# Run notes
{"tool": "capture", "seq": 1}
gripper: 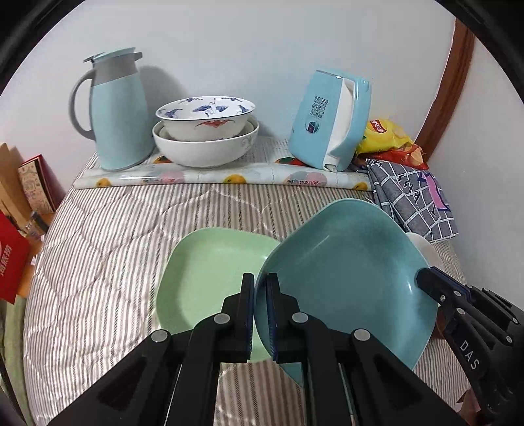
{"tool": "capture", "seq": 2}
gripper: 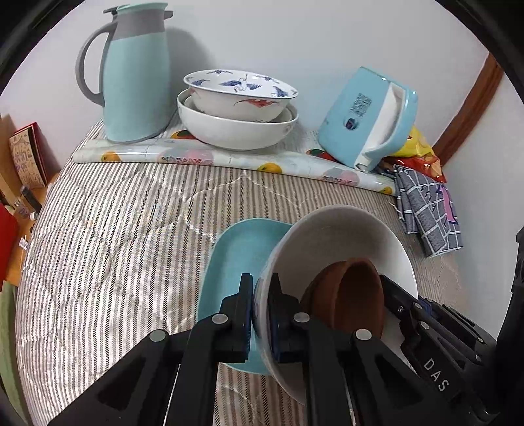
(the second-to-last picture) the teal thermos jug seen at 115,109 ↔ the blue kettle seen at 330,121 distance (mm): 380
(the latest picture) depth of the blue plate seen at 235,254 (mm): 192
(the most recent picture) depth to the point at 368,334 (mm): 65
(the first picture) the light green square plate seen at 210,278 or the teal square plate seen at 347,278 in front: teal square plate
